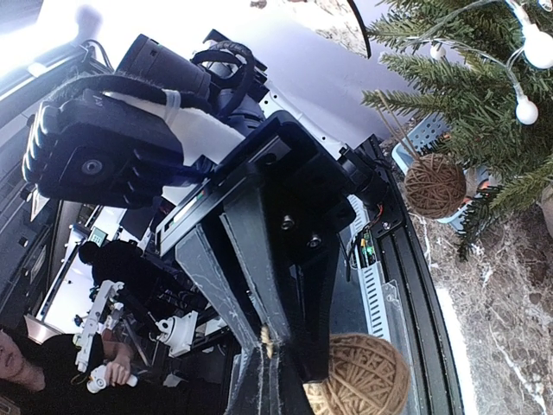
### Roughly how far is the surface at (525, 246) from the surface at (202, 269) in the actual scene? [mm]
~402 mm

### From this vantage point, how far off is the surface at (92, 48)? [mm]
~575 mm

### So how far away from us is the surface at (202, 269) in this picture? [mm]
~122 mm

